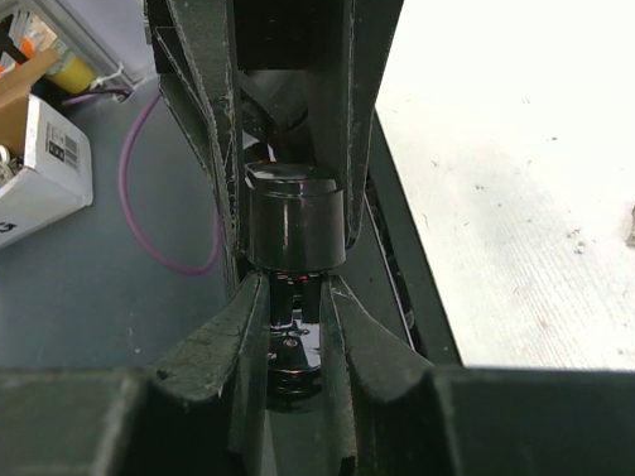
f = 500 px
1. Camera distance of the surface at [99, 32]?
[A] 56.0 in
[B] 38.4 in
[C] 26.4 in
C
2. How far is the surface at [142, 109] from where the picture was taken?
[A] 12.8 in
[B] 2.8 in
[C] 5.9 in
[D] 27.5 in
D
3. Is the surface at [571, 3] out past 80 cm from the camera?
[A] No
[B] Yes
A
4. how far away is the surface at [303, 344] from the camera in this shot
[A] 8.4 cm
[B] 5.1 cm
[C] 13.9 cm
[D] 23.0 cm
C
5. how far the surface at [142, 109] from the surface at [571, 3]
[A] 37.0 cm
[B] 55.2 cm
B
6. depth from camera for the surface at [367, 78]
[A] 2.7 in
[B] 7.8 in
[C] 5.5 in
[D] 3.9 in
C
